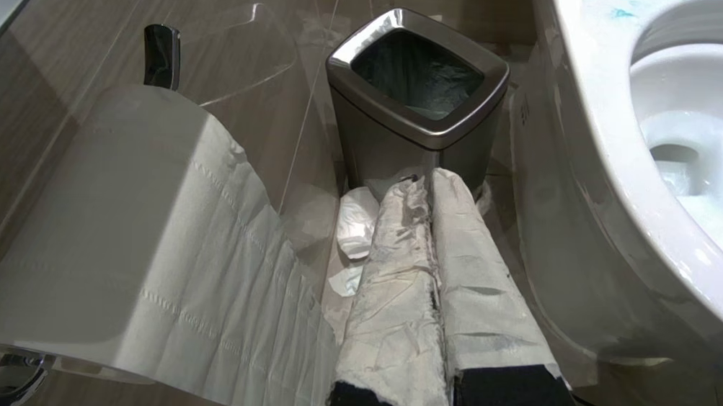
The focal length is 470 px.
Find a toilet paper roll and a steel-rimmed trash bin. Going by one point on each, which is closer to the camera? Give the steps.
Toilet paper roll: at (150, 286), depth ≈ 16.5 cm
Steel-rimmed trash bin: at (416, 79), depth ≈ 73.1 cm
Compare the depths: 16.5 < 73.1
Answer: toilet paper roll
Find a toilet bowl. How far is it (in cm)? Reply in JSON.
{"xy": [675, 104], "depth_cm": 59.0}
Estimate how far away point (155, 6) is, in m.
0.286
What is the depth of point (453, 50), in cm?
65.8
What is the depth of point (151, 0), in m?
0.283
